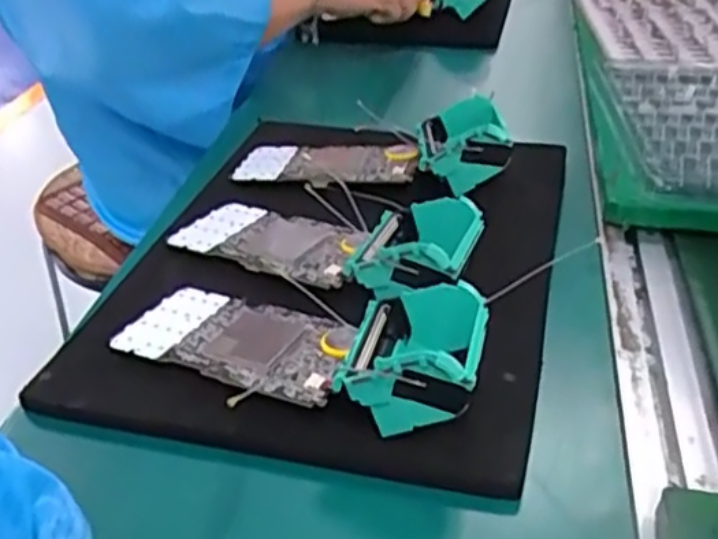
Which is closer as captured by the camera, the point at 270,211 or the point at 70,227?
the point at 270,211

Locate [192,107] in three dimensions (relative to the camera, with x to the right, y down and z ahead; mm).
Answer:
(-159, -154, 773)

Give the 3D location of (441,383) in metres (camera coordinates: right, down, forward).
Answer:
(0.036, 0.050, 0.354)

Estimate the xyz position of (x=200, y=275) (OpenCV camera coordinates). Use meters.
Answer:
(-0.096, 0.004, 0.489)

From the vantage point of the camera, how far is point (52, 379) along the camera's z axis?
0.418m

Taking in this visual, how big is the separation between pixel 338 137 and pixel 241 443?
1.093 feet

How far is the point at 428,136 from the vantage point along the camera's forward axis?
1.975 ft

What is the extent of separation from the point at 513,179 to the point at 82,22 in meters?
0.406

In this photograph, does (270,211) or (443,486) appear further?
(270,211)

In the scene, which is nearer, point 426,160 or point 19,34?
point 426,160

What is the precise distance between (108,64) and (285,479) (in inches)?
19.63

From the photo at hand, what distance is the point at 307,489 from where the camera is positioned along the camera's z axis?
0.367 meters

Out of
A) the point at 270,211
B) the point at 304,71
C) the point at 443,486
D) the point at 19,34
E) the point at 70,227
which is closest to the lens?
the point at 443,486

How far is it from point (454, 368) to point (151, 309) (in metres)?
0.195

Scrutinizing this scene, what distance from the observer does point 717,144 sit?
62.5 cm

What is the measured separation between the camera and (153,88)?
741mm

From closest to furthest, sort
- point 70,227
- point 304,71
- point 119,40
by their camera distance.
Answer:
point 119,40, point 304,71, point 70,227

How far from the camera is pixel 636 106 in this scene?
70.1 centimetres

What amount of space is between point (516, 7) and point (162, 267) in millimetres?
934

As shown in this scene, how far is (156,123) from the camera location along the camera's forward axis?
0.774m

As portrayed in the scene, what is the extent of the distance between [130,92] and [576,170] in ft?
1.483

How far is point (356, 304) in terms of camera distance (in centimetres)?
44.0

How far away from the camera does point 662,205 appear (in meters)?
0.553
